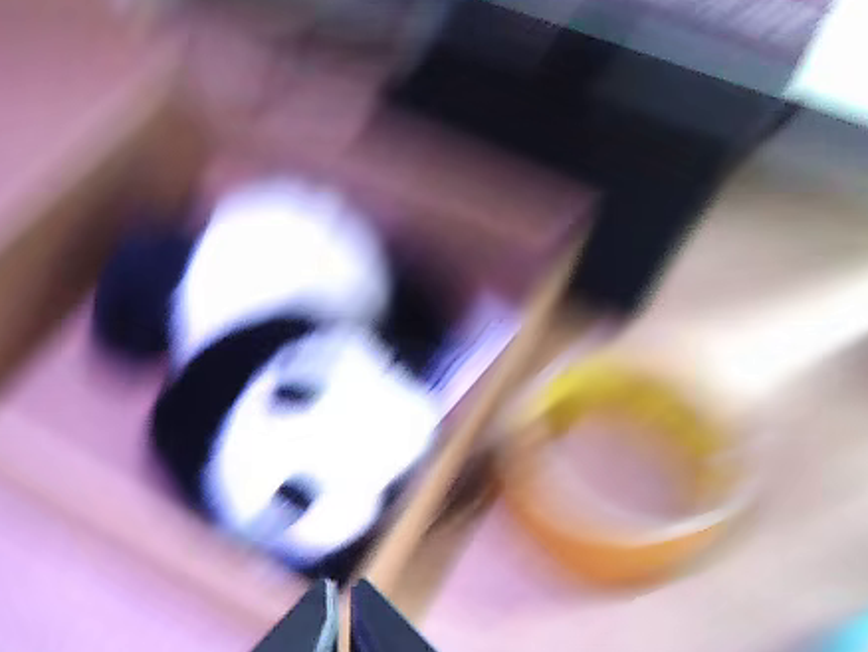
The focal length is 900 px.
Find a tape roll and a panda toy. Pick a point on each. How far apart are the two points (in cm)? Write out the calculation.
Tape roll: pixel (613, 547), depth ~ 33.0 cm
Panda toy: pixel (296, 415), depth ~ 31.1 cm
Offset in the image plane ~ 12.5 cm
Depth offset = 33.0 - 31.1 = 1.9 cm
Total distance = sqrt(offset in the image plane**2 + depth offset**2) = sqrt(12.5**2 + 1.9**2) = 12.6 cm
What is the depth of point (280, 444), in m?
0.309
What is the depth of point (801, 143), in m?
0.505
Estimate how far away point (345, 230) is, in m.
0.391
